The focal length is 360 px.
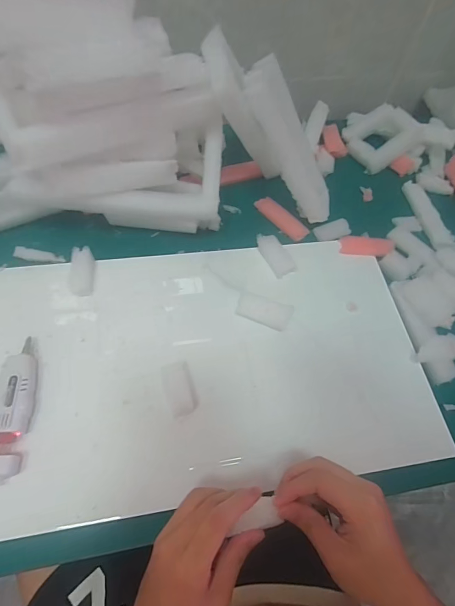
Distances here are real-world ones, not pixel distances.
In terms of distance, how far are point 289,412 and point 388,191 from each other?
1.319ft

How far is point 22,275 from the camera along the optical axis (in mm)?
454

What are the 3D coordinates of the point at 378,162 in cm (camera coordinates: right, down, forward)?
(24.7, -23.0, 59.1)

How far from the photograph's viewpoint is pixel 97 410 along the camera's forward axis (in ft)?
1.273

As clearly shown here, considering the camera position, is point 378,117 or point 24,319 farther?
point 378,117

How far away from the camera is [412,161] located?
601 mm

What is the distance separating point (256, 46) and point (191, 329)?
0.463 metres

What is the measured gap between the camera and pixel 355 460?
14.92 inches

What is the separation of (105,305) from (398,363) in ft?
1.197

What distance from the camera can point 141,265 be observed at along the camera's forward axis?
47.8 cm

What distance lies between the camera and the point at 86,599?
448 mm

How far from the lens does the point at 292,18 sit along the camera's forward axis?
55.2 cm

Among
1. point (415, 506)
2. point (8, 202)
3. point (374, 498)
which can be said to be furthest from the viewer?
point (415, 506)

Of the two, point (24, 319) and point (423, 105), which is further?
point (423, 105)

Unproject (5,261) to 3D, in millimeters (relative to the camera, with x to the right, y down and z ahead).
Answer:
(-284, -54, 463)

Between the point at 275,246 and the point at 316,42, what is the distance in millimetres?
376

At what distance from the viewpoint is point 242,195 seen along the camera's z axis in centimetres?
54.9

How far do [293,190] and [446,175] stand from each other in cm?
31.3

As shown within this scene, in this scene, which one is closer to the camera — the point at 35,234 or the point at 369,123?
the point at 35,234

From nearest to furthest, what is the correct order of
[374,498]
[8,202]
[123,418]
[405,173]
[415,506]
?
1. [374,498]
2. [123,418]
3. [8,202]
4. [405,173]
5. [415,506]

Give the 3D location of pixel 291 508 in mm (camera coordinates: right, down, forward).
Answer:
(53, 170, 299)

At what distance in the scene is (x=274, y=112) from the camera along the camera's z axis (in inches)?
16.99

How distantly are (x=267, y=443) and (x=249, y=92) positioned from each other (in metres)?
0.394
